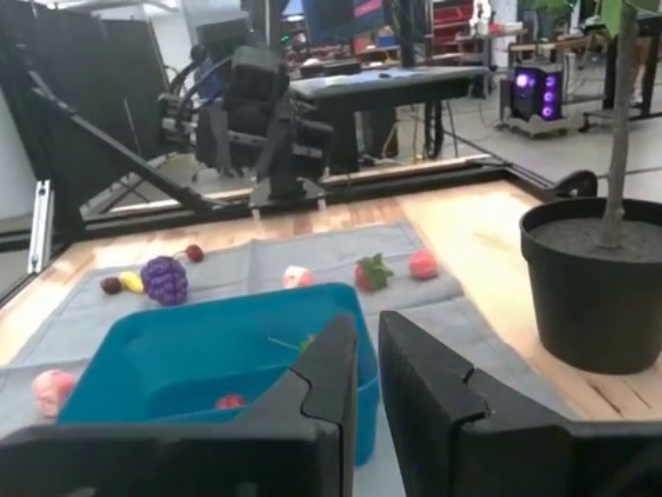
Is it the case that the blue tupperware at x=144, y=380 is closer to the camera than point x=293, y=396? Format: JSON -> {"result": false}
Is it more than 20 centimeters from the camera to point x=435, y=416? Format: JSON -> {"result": false}
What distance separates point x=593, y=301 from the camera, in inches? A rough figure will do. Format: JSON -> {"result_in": 12}
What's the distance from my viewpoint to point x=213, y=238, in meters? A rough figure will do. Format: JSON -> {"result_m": 0.67}
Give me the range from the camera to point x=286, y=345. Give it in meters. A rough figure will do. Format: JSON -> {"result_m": 0.36}
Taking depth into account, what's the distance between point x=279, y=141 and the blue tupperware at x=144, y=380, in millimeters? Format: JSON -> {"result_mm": 258}
